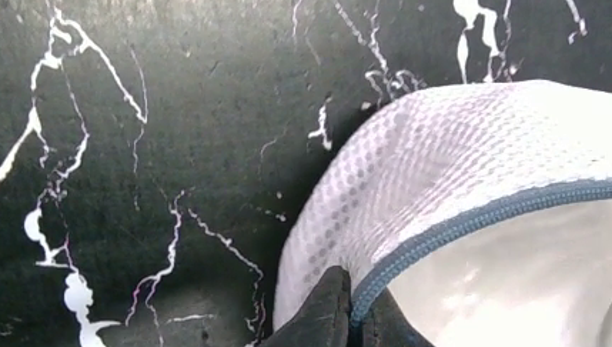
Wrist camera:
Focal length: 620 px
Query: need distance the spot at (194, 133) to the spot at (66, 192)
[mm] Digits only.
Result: 44
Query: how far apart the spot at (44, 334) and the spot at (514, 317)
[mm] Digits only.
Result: 150
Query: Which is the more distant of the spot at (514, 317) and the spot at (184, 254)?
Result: spot at (184, 254)
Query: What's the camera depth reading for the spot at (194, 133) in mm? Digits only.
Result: 214
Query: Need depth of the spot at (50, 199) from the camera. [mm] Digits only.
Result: 201
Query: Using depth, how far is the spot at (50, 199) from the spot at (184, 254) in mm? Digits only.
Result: 46
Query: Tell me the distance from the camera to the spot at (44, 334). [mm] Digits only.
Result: 204
